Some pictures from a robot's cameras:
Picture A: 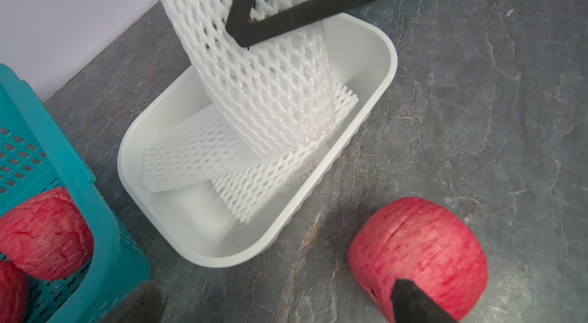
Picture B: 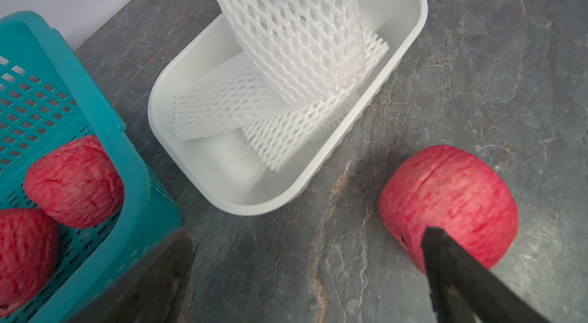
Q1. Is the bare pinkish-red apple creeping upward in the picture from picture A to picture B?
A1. Yes

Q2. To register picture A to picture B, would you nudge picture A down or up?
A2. Up

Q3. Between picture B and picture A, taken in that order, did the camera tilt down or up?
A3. Up

